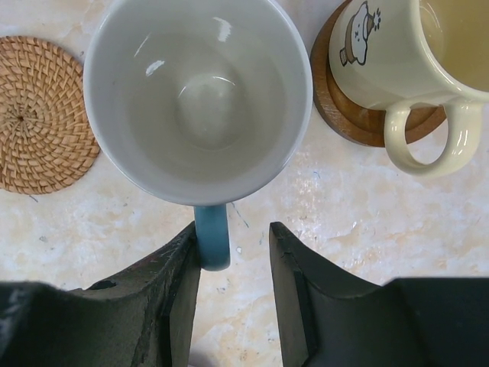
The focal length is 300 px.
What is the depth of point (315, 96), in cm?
21.0
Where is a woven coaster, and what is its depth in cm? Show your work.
Position in the image: (50, 148)
Opposite edges: (49, 43), (49, 192)
Span in the image = 192 − 43 = 149 px
True span ≈ 10.1 cm
Depth = focal length × true span ÷ span in the image = 300 × 10.1 ÷ 149 = 20.3 cm
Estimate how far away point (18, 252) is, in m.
0.223
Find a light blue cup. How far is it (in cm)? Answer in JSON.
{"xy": [215, 134], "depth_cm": 19.4}
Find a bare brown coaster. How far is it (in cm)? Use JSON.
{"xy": [359, 124], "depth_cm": 21.1}
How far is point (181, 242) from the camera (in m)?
0.110
